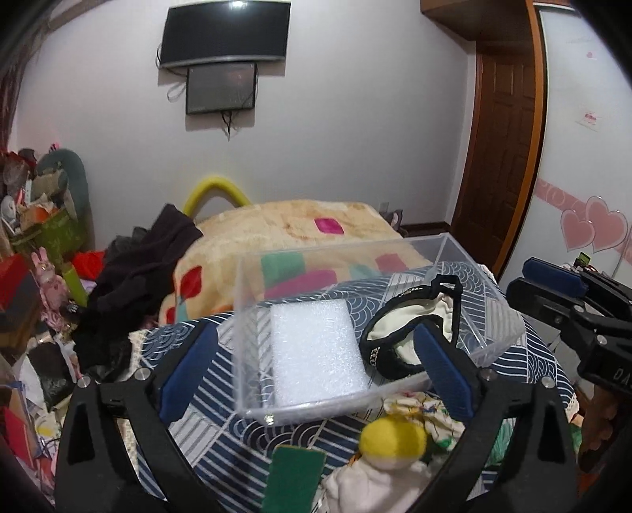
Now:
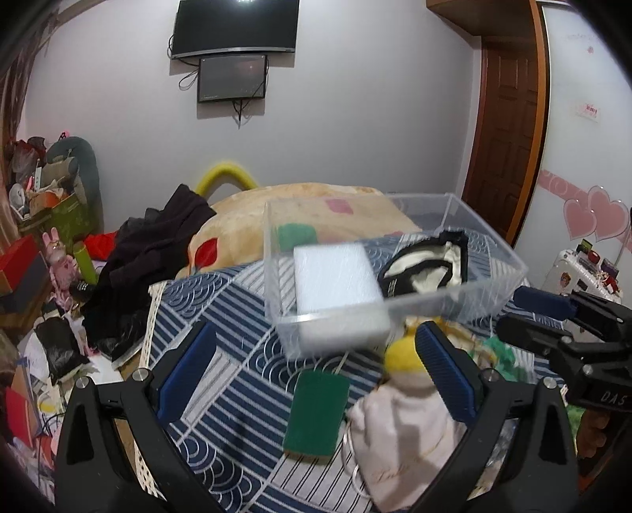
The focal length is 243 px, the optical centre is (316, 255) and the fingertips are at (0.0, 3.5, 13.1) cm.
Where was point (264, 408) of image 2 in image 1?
[243, 471]
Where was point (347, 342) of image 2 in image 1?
[324, 415]
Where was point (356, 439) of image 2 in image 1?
[331, 504]
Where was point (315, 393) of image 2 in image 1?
[290, 468]
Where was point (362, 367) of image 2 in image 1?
[340, 434]
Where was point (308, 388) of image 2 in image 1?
[284, 465]
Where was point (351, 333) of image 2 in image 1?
[327, 411]
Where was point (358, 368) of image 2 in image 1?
[336, 435]
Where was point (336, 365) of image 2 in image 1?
[314, 432]
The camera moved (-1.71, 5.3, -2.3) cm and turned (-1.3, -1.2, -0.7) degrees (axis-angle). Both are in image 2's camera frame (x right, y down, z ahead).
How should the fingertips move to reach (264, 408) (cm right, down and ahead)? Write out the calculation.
In image 1: (243, 471)
Lens distortion: too large to triangulate
Depth: about 15.9 cm
Right of the camera: about -4.1 cm
Down from the camera: about 12.0 cm
From the fingertips = (right, down, depth) - fingertips = (-4.1, 12.0, 15.9) - (0.0, 3.5, 13.1) = (-4.1, 8.5, 2.8) cm
Would closing now pinch that exact spot? no
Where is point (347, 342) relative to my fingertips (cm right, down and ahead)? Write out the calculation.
In image 1: (324, 415)
Lens distortion: too large to triangulate
Depth: about 18.8 cm
Right of the camera: about 2.5 cm
Down from the camera: about 7.1 cm
From the fingertips = (right, down, depth) - fingertips = (2.5, 7.1, 18.8) - (0.0, 3.5, 13.1) = (2.5, 3.6, 5.7) cm
Would closing now pinch that exact spot? no
